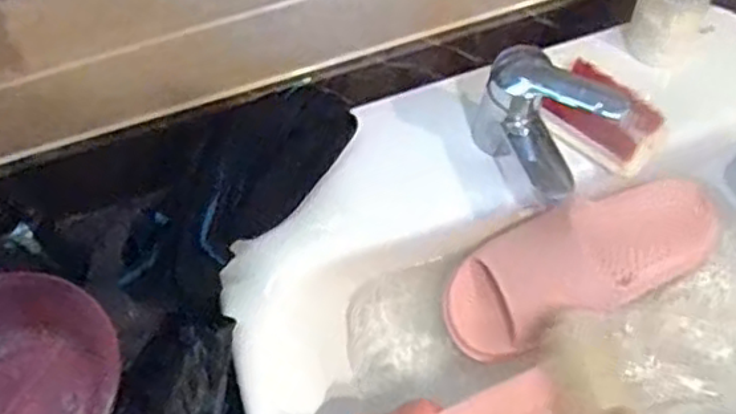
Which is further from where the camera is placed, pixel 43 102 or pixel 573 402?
pixel 43 102

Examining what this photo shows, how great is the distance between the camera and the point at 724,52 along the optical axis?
2.081 feet

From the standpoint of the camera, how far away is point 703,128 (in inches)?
24.19

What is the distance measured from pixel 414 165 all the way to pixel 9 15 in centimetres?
30.8

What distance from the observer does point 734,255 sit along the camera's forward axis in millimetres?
641

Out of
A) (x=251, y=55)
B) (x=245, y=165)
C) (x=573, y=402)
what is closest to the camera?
(x=573, y=402)

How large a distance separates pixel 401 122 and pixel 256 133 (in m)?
0.119

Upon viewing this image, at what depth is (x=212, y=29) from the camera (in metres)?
0.601

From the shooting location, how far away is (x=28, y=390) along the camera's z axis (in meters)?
0.657

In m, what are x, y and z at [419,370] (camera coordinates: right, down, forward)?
(0.042, 0.133, 0.630)

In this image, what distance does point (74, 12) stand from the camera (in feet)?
1.791

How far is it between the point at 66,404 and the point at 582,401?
415 mm

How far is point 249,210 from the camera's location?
22.94 inches

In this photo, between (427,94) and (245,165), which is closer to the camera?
(245,165)

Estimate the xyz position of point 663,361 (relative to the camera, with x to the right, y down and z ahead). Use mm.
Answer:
(238, 124, 617)

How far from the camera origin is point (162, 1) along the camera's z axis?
1.845 ft

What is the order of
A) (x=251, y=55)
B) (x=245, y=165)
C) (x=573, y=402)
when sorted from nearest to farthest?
(x=573, y=402), (x=245, y=165), (x=251, y=55)

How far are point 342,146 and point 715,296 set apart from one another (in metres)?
0.332

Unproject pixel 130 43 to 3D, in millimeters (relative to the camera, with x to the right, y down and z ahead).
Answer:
(-179, -123, 589)

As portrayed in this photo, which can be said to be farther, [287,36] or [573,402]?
[287,36]

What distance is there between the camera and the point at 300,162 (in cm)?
59.9

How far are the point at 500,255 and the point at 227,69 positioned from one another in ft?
0.885

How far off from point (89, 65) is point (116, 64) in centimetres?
1.9
